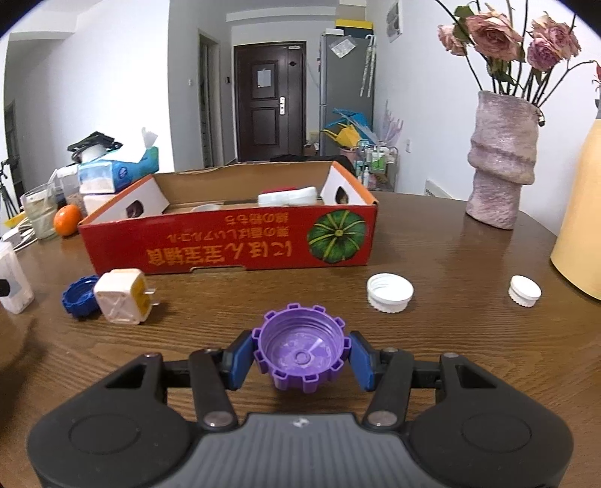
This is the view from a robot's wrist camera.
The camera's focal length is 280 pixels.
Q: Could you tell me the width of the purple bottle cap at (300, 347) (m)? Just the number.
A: 0.045
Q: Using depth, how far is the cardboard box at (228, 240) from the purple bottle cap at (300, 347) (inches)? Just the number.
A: 6.2
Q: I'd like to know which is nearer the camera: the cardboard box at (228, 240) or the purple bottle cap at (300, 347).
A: purple bottle cap
